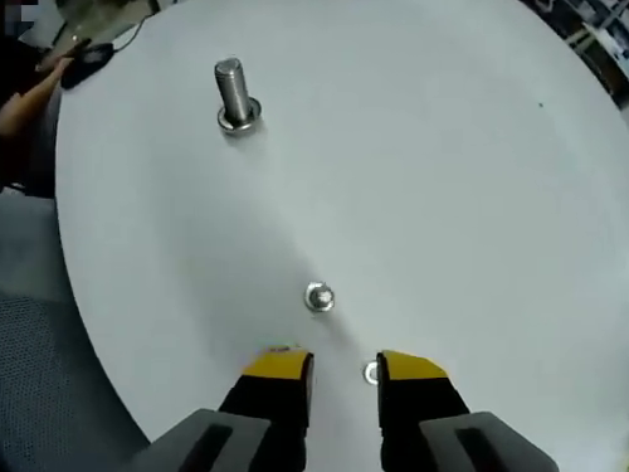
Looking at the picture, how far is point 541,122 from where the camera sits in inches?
9.10

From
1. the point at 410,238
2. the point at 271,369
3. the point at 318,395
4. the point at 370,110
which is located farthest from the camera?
the point at 370,110

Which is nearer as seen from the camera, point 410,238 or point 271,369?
point 271,369

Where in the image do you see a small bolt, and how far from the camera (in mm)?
(318, 298), 175 mm

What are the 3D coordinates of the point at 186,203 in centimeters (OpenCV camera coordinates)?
(-9.9, -2.5, 18.8)

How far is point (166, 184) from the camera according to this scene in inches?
7.55

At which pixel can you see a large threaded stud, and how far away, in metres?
[230,91], 0.158 metres

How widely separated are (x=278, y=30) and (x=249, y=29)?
0.038m

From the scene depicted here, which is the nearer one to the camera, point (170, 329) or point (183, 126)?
point (170, 329)

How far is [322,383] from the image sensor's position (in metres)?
0.161

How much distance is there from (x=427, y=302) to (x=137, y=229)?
0.759 ft

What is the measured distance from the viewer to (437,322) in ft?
0.564

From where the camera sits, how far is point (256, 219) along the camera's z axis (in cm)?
18.7

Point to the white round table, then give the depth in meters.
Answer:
(454, 161), 0.205 meters

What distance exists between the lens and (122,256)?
0.176 metres

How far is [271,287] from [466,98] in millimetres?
271

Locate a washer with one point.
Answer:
(372, 373)

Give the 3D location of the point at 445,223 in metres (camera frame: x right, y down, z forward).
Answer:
(0.103, -0.010, 0.190)

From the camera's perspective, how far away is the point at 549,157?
0.217m

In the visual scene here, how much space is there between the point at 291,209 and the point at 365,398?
14.5 cm

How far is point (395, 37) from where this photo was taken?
248mm
